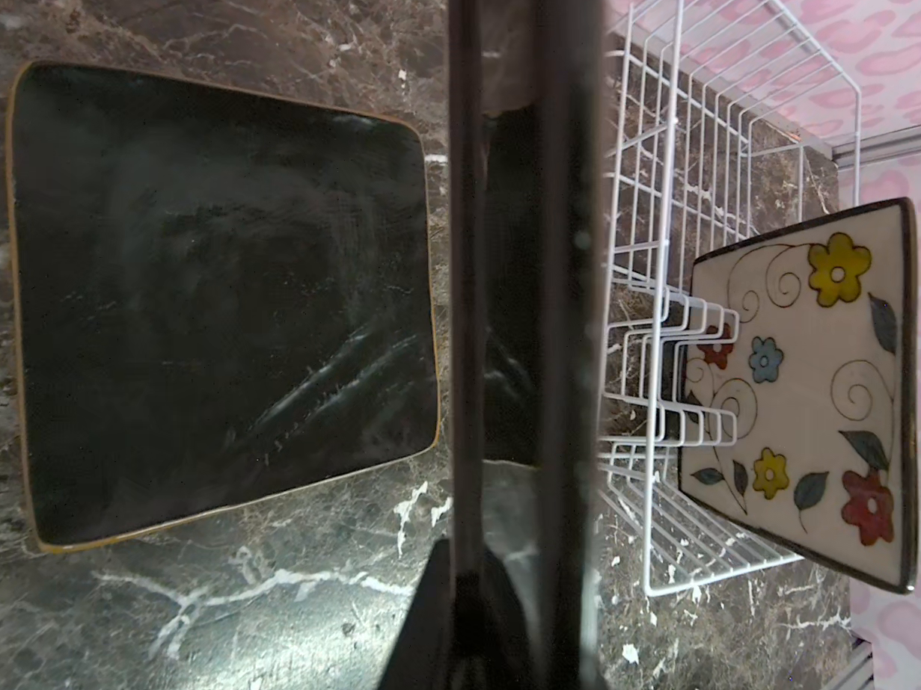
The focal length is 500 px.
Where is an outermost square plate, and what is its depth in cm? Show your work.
Position in the image: (221, 219)
Endpoints: (210, 86), (234, 505)
Apparent size = sqrt((234 - 210)^2 + (505 - 86)^2) = 420 px
Physical size ≈ 20.7 cm
Depth = focal length * physical size / apparent size = 500 * 20.7 / 420 = 24.6 cm
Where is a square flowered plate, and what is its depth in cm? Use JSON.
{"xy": [815, 478], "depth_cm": 33.6}
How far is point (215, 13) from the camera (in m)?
0.28
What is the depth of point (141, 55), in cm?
26.2
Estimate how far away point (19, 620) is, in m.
0.22
